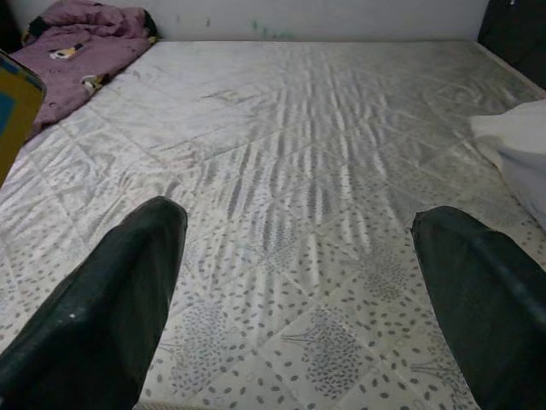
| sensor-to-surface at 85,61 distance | 116.8 centimeters |
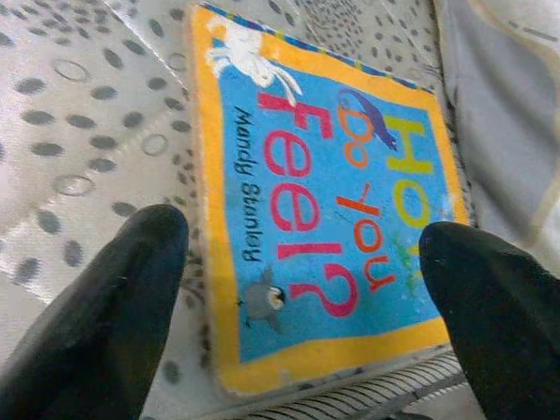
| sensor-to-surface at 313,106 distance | 18.8 centimeters |
